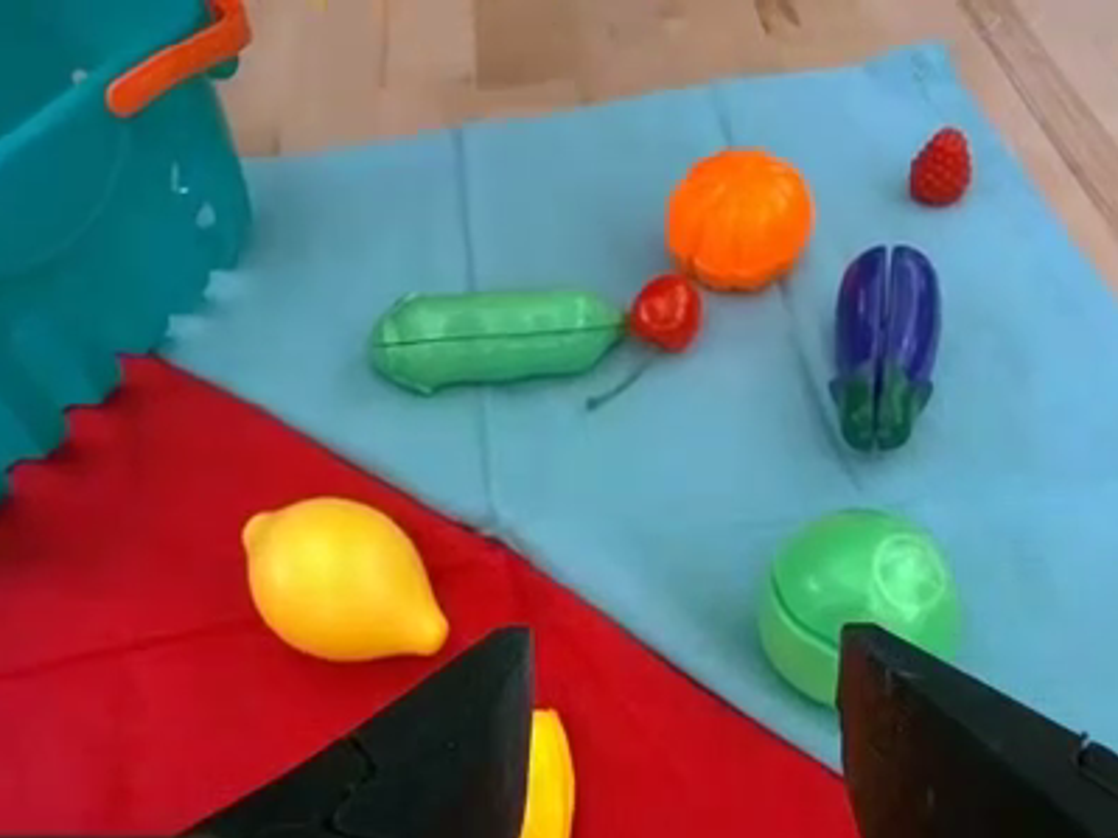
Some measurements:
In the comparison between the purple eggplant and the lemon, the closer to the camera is the lemon.
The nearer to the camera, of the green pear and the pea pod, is the green pear.
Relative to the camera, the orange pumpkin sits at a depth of 0.311 m.
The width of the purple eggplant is 0.031 m.
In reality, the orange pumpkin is 0.051 m wide.
